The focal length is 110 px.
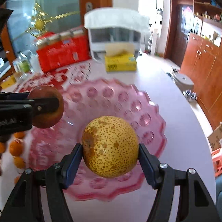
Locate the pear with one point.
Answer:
(110, 146)

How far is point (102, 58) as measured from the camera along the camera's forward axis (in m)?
0.49

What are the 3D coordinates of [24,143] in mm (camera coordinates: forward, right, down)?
(223, -260, 94)

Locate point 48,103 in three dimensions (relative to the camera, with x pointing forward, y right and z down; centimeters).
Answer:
(11.2, -7.6, -1.0)

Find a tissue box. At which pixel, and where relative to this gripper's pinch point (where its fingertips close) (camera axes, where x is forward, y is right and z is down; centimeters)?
(120, 62), offset (27.6, 4.0, -24.9)

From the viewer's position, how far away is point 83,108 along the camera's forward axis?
27.6 centimetres

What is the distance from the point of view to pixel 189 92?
1.22 m

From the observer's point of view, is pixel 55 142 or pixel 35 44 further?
pixel 35 44

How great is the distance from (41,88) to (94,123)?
98 millimetres

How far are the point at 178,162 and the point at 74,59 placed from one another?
63.3 centimetres

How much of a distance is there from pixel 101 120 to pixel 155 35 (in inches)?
128.05

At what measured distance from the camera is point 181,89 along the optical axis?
1.04 metres

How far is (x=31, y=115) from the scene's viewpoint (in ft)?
0.23

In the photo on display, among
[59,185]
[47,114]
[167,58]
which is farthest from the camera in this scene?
[167,58]

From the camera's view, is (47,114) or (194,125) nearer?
(47,114)

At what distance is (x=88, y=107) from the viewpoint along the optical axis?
27.9cm

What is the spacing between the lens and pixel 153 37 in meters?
2.25

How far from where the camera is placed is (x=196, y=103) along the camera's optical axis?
51.93 inches

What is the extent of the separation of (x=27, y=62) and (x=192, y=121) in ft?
3.19

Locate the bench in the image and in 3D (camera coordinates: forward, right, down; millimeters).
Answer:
(169,95), at (338, 212, -59)
